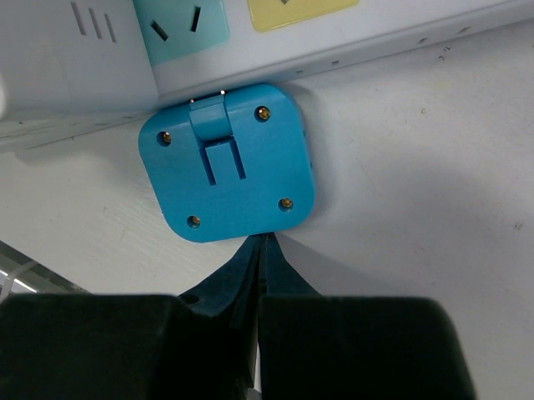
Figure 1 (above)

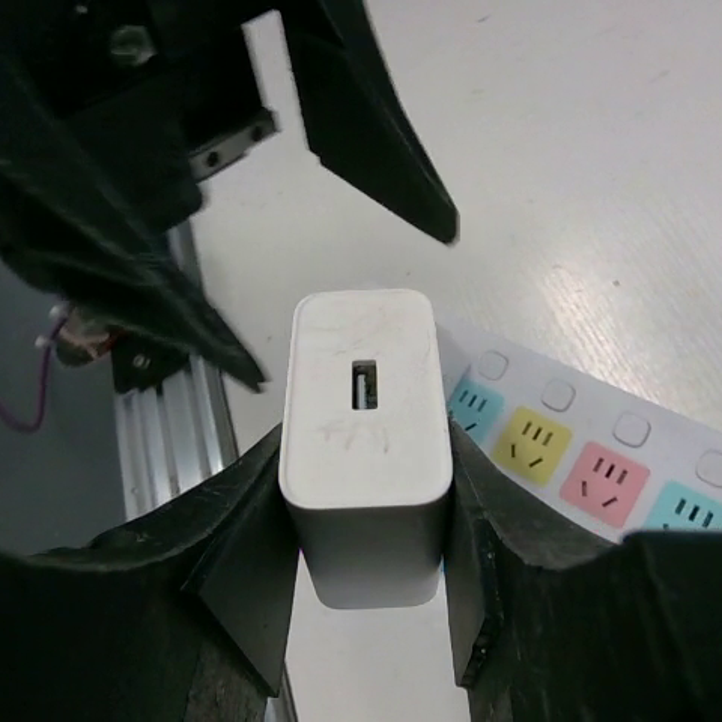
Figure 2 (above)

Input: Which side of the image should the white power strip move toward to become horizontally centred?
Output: Left
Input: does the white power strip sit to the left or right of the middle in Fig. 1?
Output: Left
